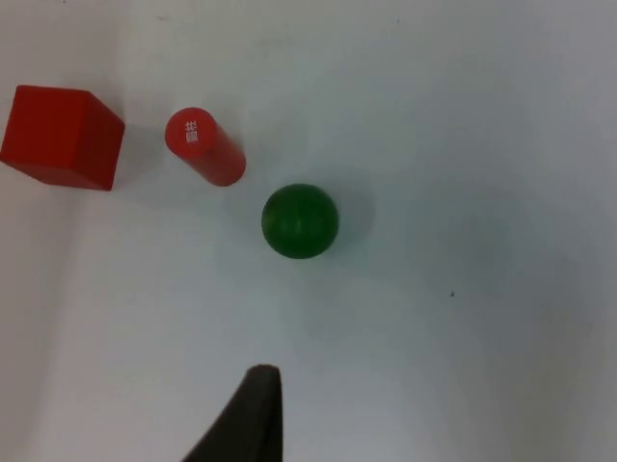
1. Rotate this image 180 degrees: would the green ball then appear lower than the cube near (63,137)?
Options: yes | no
no
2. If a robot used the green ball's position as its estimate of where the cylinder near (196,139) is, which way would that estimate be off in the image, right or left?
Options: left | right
right
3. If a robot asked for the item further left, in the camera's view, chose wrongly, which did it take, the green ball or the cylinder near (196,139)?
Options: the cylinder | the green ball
the green ball
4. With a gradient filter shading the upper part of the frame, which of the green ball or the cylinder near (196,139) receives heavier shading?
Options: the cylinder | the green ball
the cylinder
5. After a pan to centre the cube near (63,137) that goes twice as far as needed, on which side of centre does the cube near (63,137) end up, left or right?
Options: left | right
right
